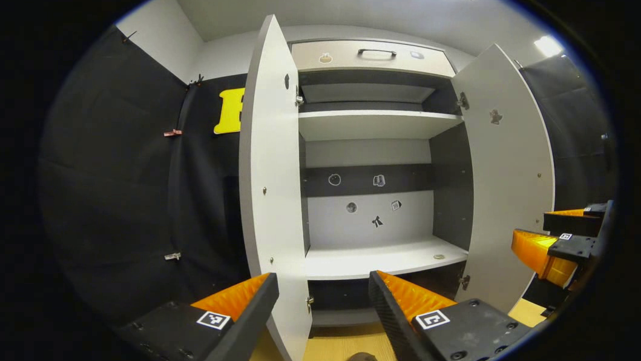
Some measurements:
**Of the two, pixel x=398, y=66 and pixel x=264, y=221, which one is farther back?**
pixel x=398, y=66

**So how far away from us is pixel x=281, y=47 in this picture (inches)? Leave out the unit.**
12.1

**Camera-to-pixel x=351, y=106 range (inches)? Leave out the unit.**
28.4

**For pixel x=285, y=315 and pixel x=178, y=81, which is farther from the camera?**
pixel x=178, y=81

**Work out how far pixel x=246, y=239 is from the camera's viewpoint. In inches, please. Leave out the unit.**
7.4

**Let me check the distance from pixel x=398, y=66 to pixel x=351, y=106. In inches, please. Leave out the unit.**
10.9

